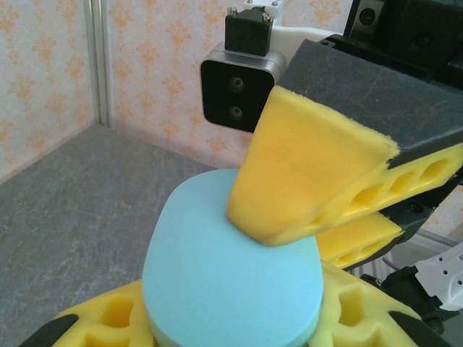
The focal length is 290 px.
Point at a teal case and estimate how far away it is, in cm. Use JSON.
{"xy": [219, 288], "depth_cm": 5.9}
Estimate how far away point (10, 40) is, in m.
0.502
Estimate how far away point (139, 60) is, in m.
0.694
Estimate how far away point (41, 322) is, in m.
0.399
